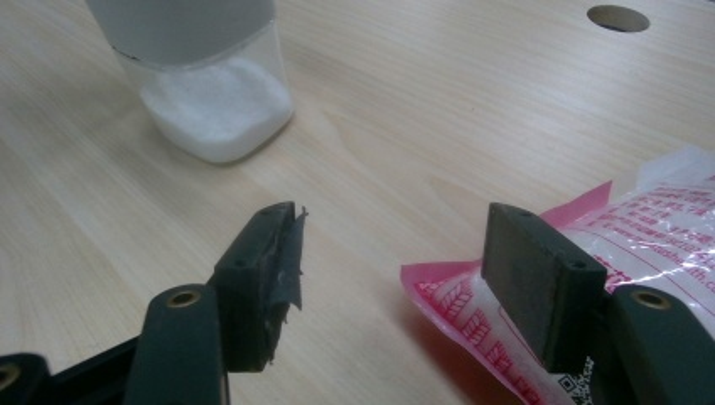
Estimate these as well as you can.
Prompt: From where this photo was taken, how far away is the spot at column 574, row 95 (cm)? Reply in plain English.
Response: I'd say 25.3 cm.

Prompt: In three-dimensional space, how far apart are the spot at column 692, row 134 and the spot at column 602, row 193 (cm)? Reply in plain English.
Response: 13.5 cm

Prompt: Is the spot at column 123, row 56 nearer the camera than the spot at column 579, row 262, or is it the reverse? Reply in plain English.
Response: It's the spot at column 579, row 262.

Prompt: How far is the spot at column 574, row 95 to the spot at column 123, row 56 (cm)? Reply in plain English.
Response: 27.5 cm

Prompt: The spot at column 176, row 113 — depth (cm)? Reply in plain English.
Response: I'd say 19.4 cm.

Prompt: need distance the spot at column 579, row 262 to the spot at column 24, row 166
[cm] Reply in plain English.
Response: 29.0 cm

